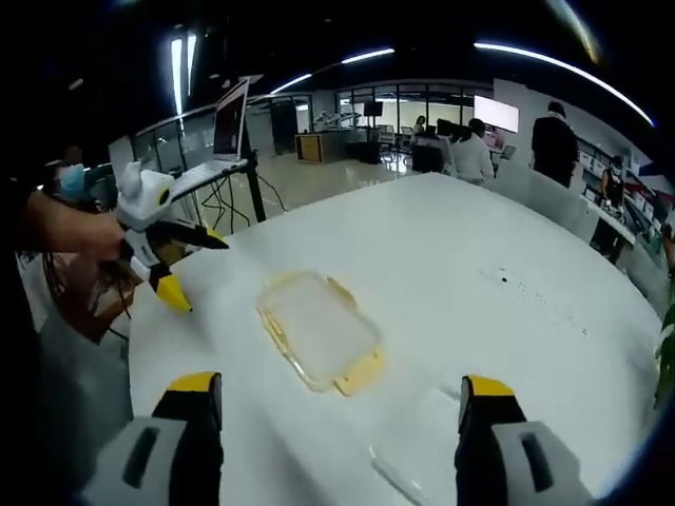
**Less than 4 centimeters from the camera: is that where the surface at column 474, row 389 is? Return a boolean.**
false

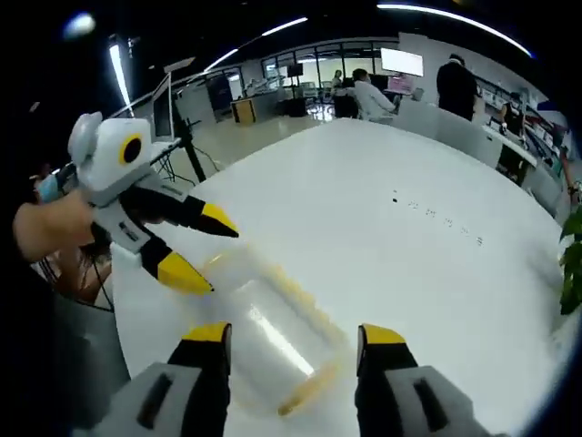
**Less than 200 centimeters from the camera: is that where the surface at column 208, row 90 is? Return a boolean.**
false

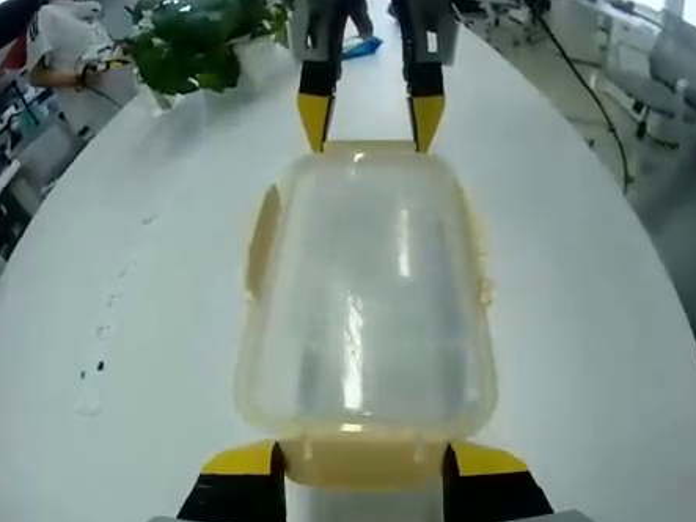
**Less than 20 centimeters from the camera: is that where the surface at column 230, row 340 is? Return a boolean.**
false

